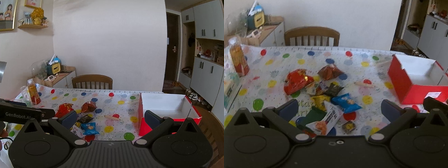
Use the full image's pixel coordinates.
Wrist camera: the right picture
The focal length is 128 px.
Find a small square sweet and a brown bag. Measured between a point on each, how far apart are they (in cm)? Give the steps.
Small square sweet: pixel (348, 126), depth ~ 33.3 cm
Brown bag: pixel (330, 71), depth ~ 50.1 cm
Gap in the image plane ~ 16.4 cm
Depth gap = 50.1 - 33.3 = 16.8 cm
Total distance = sqrt(gap in the image plane**2 + depth gap**2) = sqrt(16.4**2 + 16.8**2) = 23.5 cm
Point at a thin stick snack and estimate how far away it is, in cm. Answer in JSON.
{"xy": [364, 84], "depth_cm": 51.7}
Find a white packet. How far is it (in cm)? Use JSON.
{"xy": [328, 119], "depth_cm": 32.9}
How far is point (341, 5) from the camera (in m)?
1.185
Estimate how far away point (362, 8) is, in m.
1.223
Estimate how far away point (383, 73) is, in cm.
59.5
